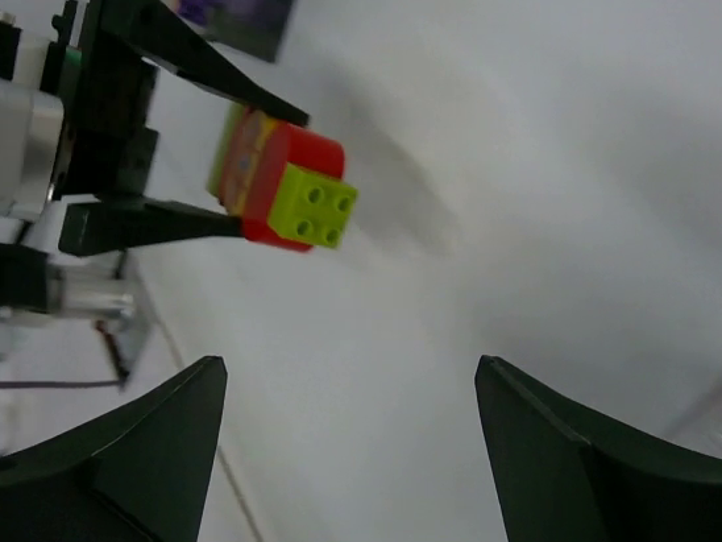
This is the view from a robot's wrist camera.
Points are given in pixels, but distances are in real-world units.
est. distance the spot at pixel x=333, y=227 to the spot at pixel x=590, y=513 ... 0.180 m
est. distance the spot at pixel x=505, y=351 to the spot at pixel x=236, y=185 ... 0.180 m
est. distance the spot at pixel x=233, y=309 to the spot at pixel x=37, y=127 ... 0.344 m
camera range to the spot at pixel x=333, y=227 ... 0.242 m
